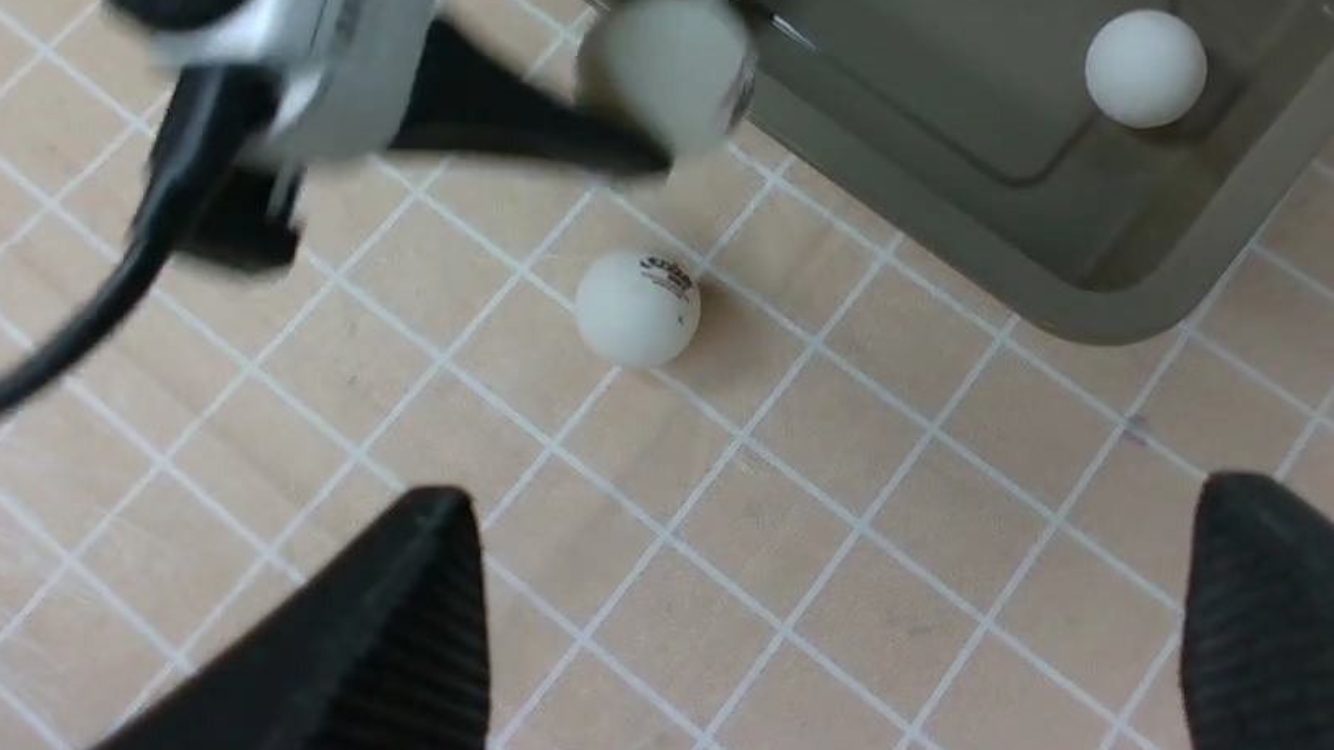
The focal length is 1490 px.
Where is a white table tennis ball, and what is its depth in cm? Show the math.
Pixel: (1145, 64)
Edge pixels: (1086, 69), (1206, 69)
Size in the image = 1206 - 1086 = 120 px
Real size ≈ 4.0 cm
Distance = focal length * real size / size in the image = 1490 * 4.0 / 120 = 49.7 cm
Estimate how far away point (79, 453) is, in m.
0.484
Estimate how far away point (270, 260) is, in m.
0.263
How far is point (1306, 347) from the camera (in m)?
0.498
